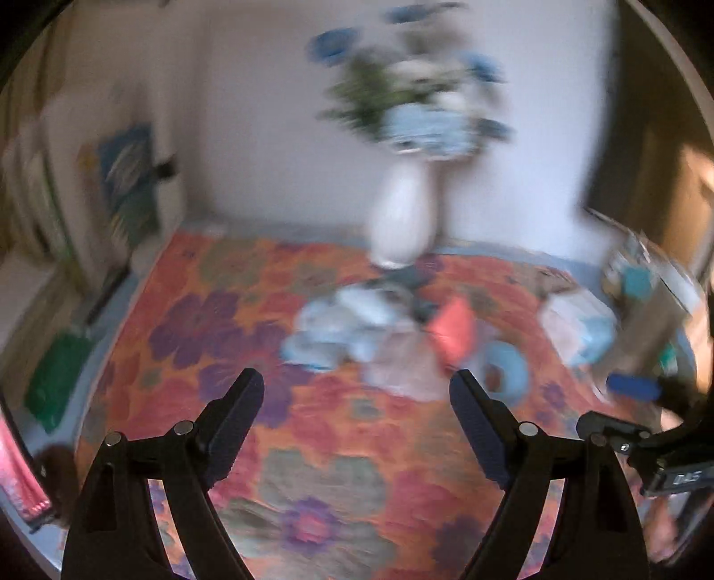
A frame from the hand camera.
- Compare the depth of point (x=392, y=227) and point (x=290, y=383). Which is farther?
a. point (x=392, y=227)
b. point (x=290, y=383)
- a
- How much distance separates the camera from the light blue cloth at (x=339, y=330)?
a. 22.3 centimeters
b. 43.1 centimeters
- a
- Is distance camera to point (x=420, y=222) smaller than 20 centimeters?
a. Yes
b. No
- b
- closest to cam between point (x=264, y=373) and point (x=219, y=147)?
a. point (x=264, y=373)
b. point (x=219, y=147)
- a
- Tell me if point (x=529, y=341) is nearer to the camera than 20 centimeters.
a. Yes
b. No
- b
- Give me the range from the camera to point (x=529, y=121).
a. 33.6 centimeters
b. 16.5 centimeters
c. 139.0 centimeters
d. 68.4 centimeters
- a
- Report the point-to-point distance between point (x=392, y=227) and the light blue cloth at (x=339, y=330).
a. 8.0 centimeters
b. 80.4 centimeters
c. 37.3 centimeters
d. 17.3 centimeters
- d
